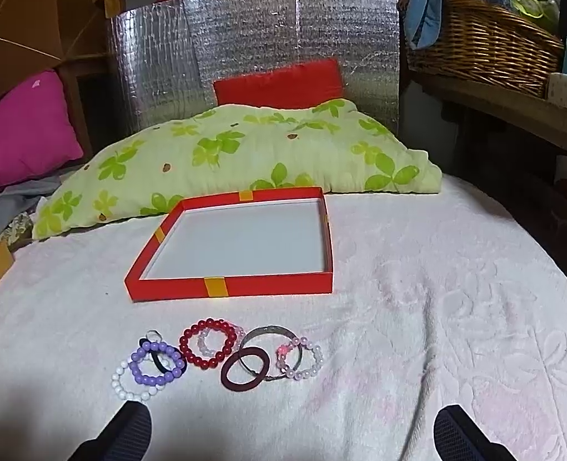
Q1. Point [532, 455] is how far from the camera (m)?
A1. about 0.20 meters

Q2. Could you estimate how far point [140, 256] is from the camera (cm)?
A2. about 46 centimeters

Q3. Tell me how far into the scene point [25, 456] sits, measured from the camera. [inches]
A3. about 9 inches

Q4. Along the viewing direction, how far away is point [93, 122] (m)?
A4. about 1.06 meters

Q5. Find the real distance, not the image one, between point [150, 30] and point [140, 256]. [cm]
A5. about 98 centimeters

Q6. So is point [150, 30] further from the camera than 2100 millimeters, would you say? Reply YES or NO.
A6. NO

